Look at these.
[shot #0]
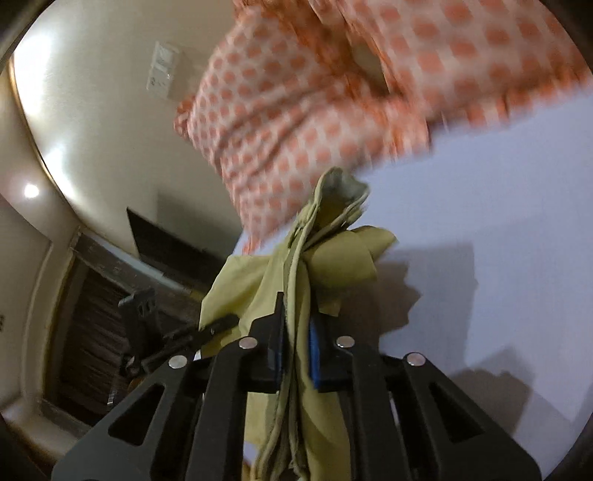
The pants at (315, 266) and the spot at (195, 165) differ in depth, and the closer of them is the pants at (315, 266).
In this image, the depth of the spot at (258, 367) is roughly 6.8 centimeters.
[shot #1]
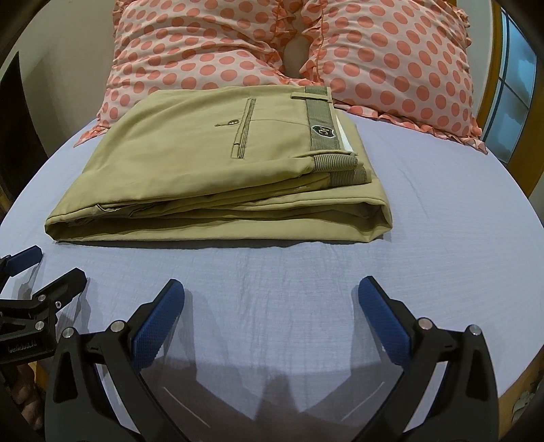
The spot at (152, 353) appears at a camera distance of 6.3 centimeters.
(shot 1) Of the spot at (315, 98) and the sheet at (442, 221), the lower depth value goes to the sheet at (442, 221).
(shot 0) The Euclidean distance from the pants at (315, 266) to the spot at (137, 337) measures 25.1 centimeters.
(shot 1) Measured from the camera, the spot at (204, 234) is 13.5 centimeters away.
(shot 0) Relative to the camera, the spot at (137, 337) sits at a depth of 21.2 centimeters.
